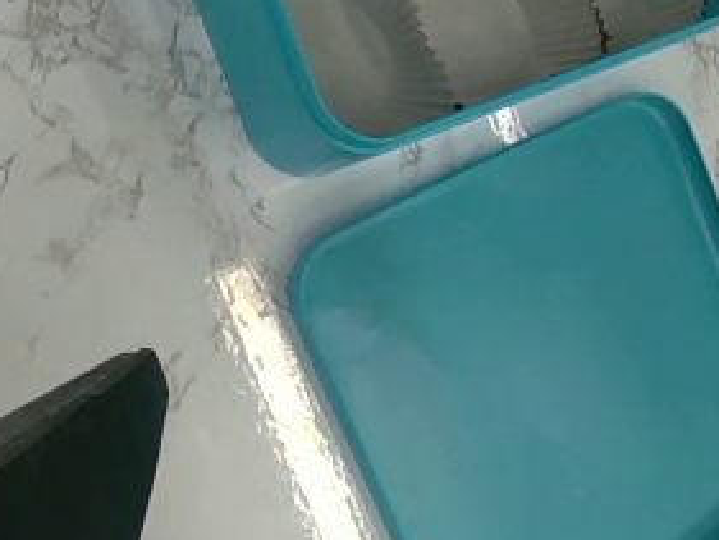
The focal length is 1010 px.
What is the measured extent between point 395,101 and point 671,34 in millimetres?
99

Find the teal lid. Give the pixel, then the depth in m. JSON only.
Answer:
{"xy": [528, 395], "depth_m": 0.376}

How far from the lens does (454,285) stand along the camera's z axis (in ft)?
1.200

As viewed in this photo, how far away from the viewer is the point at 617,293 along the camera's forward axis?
0.395 metres

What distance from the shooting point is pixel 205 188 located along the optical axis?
0.332m

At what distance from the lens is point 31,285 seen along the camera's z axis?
30.9cm

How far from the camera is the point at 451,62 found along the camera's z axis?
1.193ft

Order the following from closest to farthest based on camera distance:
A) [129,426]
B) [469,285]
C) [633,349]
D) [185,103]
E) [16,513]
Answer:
[16,513] < [129,426] < [185,103] < [469,285] < [633,349]

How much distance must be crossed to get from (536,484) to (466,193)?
112 mm

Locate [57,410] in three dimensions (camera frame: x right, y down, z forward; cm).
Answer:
(-3.4, 1.6, 11.8)

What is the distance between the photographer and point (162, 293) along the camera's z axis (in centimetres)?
32.4

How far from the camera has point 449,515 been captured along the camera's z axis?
0.360 metres

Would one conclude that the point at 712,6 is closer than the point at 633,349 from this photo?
Yes

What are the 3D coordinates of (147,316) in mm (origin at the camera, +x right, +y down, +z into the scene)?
(-66, 14, 322)

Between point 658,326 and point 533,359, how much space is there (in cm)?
6.2

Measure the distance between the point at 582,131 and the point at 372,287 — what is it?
0.362 feet

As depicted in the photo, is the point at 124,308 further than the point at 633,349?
No

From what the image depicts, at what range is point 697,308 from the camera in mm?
411
